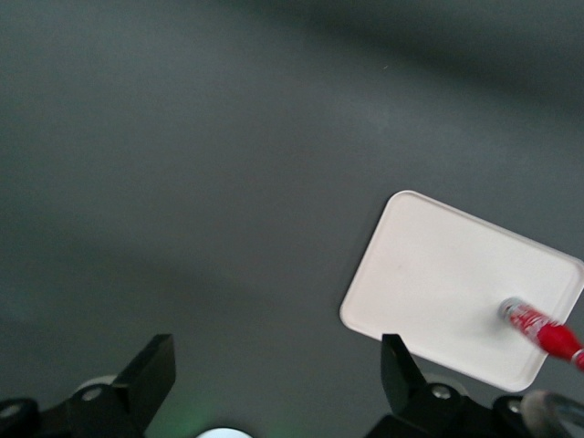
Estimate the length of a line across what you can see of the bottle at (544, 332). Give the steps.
True size ≈ 4.5 cm
Edges: (537, 346), (552, 320)
Apparent size = √((552 - 537)² + (346 - 320)²) = 30 px
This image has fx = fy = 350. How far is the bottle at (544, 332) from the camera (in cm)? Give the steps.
Depth = focal length × true size / apparent size = 350 × 4.5 / 30 = 52.5 cm
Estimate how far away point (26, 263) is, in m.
0.612
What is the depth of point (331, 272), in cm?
61.3
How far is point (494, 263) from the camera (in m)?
0.608
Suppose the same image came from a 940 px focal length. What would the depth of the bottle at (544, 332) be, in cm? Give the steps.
Depth = focal length × true size / apparent size = 940 × 4.5 / 30 = 141.0 cm
